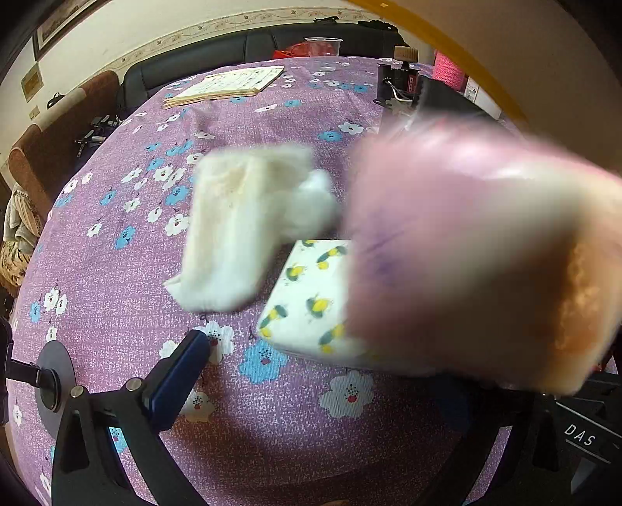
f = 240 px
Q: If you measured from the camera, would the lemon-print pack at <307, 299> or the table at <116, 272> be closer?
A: lemon-print pack
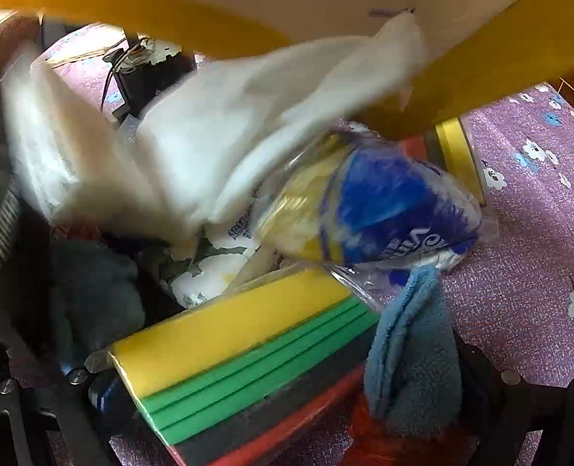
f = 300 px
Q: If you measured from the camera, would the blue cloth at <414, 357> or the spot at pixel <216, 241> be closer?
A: blue cloth at <414, 357>
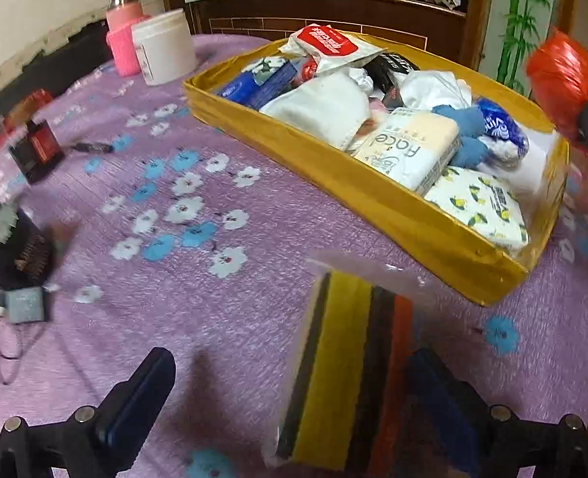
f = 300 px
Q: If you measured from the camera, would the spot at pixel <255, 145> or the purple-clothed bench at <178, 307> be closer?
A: purple-clothed bench at <178, 307>
